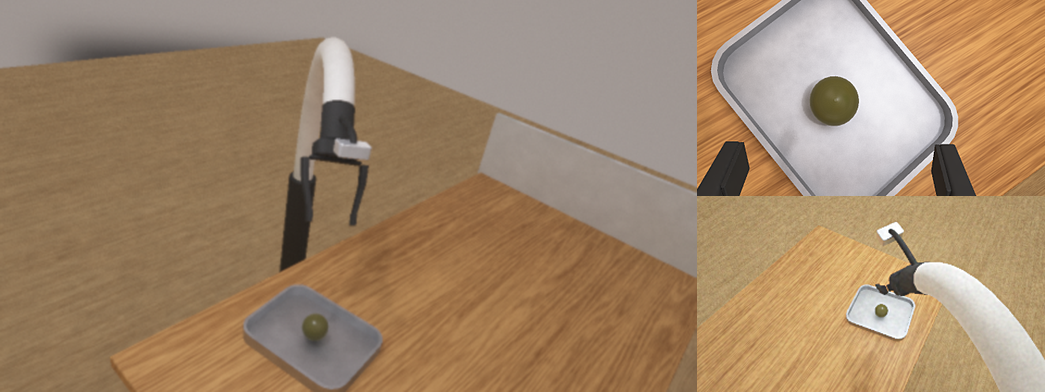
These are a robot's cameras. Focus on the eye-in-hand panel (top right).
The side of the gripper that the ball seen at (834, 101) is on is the left.
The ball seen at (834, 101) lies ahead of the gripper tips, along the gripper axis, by 0.186 meters.
